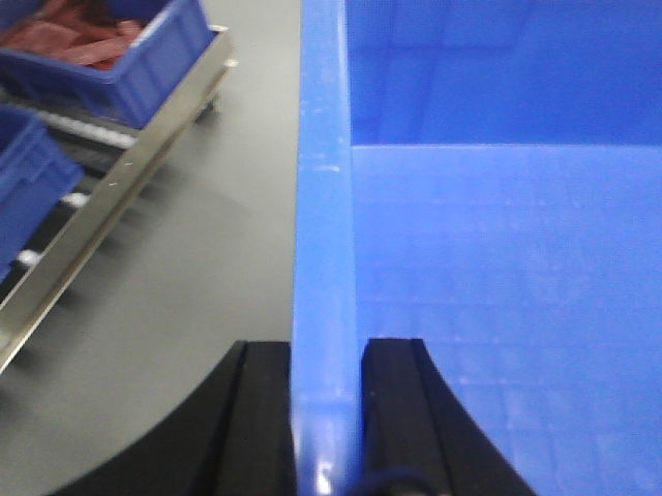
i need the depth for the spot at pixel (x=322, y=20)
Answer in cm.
16 cm.

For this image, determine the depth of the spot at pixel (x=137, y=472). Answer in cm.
7 cm.

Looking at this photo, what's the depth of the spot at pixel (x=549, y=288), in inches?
11 in.

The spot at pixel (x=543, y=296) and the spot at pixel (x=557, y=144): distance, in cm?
9 cm.

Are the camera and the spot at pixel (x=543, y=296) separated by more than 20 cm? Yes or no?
Yes.

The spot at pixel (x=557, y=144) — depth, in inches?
12 in.

